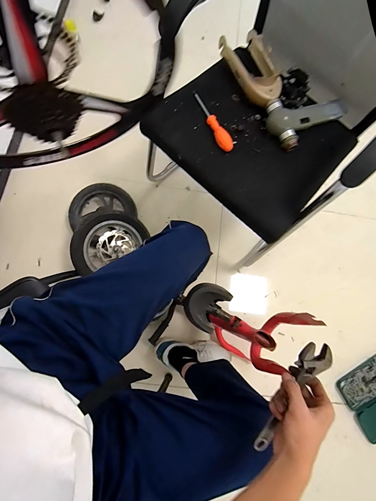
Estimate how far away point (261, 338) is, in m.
0.46
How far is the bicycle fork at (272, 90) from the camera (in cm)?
67.7
